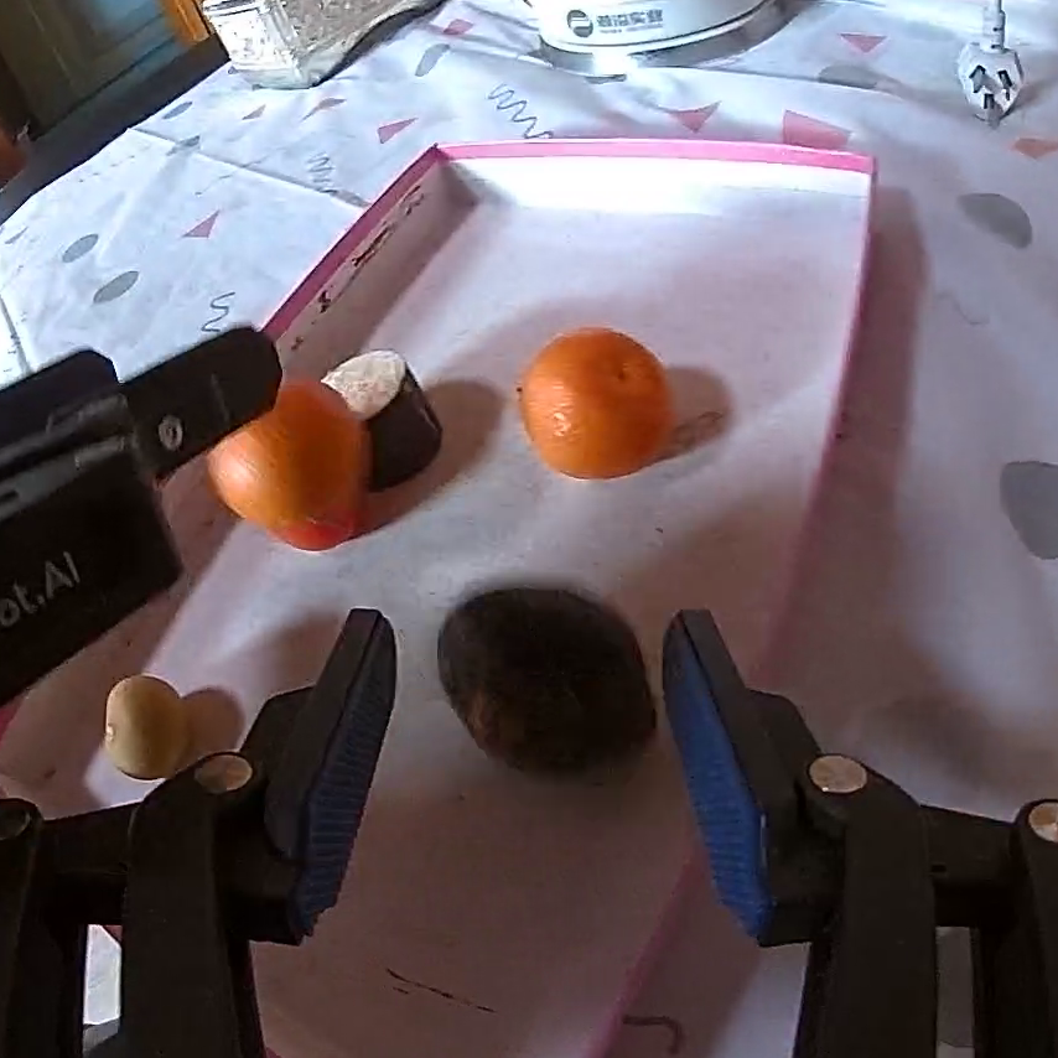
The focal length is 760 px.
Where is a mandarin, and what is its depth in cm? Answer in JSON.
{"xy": [594, 403], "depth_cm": 18.9}
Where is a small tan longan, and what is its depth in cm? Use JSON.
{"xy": [146, 724], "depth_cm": 16.9}
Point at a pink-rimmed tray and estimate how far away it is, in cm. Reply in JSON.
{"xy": [839, 454], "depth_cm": 19.5}
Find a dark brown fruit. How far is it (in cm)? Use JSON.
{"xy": [544, 682], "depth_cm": 14.8}
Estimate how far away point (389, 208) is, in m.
0.297
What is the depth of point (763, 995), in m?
0.117
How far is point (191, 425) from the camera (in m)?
0.127
